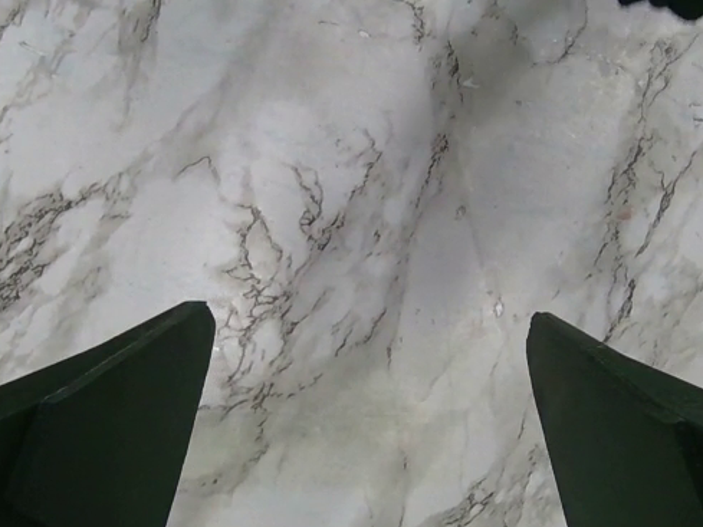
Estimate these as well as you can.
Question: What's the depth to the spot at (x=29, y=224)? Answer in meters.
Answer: Depth: 0.239 meters.

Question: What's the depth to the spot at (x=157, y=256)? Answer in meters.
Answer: Depth: 0.239 meters.

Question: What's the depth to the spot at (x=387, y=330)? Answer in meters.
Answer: Depth: 0.240 meters.

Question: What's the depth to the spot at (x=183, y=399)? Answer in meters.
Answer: Depth: 0.132 meters.

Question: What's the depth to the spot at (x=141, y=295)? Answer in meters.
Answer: Depth: 0.243 meters.

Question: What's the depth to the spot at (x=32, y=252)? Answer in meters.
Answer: Depth: 0.241 meters.

